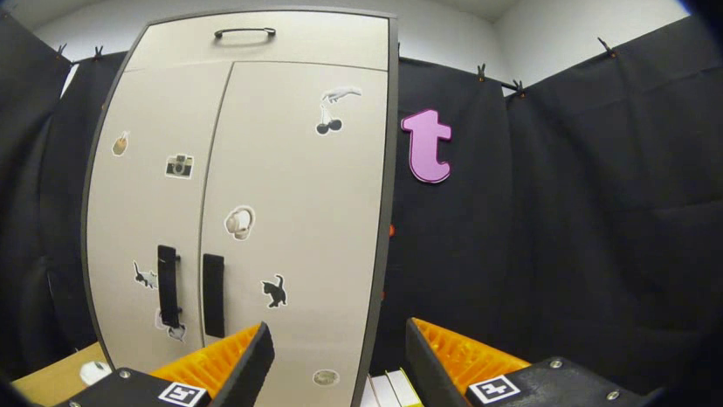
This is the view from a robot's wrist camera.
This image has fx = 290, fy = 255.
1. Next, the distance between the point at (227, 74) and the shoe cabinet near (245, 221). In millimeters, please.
279 mm
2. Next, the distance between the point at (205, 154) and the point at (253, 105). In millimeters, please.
113 mm
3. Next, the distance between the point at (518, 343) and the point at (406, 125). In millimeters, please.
1004 mm
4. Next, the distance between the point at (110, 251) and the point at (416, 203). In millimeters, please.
845 mm
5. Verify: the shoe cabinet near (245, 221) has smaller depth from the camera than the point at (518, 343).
yep
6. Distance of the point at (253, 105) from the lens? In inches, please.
15.0 in
